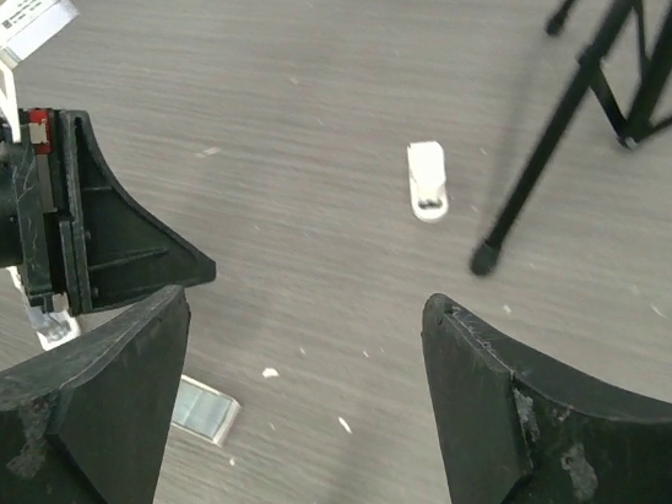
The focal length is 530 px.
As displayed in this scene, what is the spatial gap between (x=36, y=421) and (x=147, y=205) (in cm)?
43.3

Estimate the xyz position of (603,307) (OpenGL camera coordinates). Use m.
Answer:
(0.180, -0.037, -0.365)

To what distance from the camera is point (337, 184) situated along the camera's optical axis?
46.0 centimetres

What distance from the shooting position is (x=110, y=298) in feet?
0.888

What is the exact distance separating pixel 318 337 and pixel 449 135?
223mm

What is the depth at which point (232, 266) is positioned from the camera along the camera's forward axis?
424mm

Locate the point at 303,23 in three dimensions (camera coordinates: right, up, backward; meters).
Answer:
(-0.038, 0.264, -0.607)

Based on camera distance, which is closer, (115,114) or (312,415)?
(312,415)

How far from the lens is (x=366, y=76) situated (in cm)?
53.8

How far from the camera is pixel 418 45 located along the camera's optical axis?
554 millimetres

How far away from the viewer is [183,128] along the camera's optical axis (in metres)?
0.531

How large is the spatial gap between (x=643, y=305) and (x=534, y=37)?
0.307 meters

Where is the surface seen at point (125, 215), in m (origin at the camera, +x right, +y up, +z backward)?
(-0.109, 0.019, -0.269)

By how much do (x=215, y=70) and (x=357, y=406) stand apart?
1.337ft

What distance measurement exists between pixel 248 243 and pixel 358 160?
125 millimetres

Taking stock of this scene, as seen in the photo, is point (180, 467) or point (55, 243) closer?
point (55, 243)

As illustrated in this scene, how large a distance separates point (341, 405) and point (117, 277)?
0.165m

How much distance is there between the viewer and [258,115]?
525mm

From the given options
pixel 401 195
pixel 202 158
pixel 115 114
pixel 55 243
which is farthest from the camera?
pixel 115 114

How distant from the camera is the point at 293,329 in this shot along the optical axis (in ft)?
1.264

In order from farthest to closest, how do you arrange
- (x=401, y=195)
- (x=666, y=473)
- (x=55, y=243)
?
(x=401, y=195) → (x=55, y=243) → (x=666, y=473)

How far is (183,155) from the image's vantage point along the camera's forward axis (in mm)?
507
